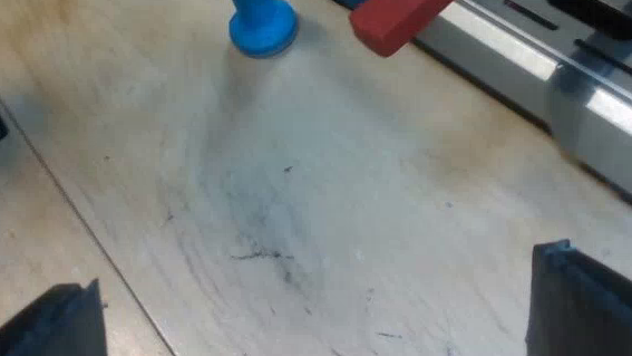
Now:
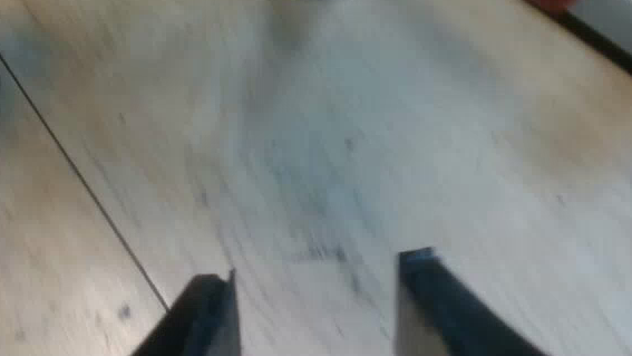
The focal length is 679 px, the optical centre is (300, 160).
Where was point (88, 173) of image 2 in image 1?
[78, 202]
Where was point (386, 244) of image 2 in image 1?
[313, 246]
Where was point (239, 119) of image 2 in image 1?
[200, 155]
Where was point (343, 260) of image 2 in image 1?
[279, 260]
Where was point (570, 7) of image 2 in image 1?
[452, 57]
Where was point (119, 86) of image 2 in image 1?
[106, 134]
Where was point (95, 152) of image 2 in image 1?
[84, 186]
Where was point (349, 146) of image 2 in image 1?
[287, 172]
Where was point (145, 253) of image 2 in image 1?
[121, 263]
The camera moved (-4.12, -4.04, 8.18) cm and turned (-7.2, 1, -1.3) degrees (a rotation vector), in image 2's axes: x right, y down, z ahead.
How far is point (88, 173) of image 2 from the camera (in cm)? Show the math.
Match in image 1: (78, 202)
Lens distortion: small
With the camera's turn undone = (78, 202) rotated by (7.2, -1, 1.3) degrees = (65, 111)
Shift in y = 111 - 173 = -62 px
Pixels from centre = 111 - 160 = -49 px
Depth = (focal length × move down - pixels from centre × move ahead) / shift = (679 × (-4.04) - (-49) × 8.18) / (-62) = (-2743.16 - (-400.82)) / (-62) = -2342.34 / (-62) = 37.8 cm
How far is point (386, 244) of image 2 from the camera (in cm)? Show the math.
Match in image 1: (313, 246)
Lens distortion: small
With the camera's turn undone = (313, 246) rotated by (7.2, -1, 1.3) degrees = (300, 160)
Shift in x = 300 - 386 = -86 px
Pixels from centre = 300 - 300 = 0 px
Depth = (focal length × move right - pixels from centre × move ahead) / shift = (679 × (-4.12) - 0 × 8.18) / (-86) = (-2797.48 - 0) / (-86) = -2797.48 / (-86) = 32.5 cm
